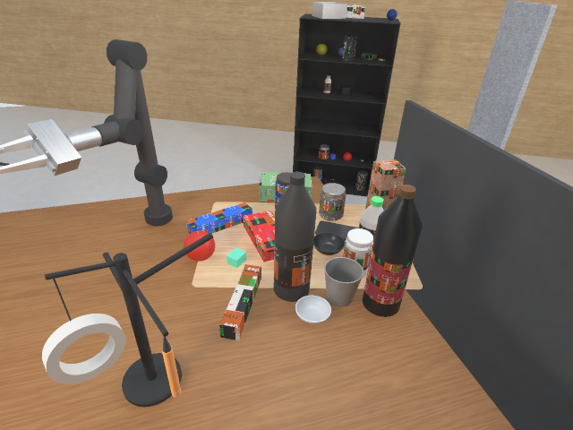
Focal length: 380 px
How far does the camera sit from the bowl @ (329, 243)?
[1] 0.642 m [2] 1.083 m [3] 0.381 m
Answer:
[2] 1.083 m
What's the z-distance of the jar @ (359, 247) from the camera?
[1] 1.735 m [2] 0.915 m
Answer:
[2] 0.915 m
Taking depth into account, what's the distance between the jar @ (359, 247) and the bowl @ (329, 243)?
[1] 0.370 m [2] 0.177 m [3] 0.256 m
Answer:
[2] 0.177 m
Which has more distance from the camera: point (337, 300) or the box @ (219, 219)?
[1] point (337, 300) [2] the box @ (219, 219)
Answer:
[2] the box @ (219, 219)
Camera-to-point (439, 342) range?
[1] 0.814 m [2] 1.591 m [3] 3.112 m [4] 0.416 m
Answer:
[1] 0.814 m
Please report the distance between the lens and point (431, 268).
[1] 1.375 m [2] 0.627 m
Answer:
[1] 1.375 m
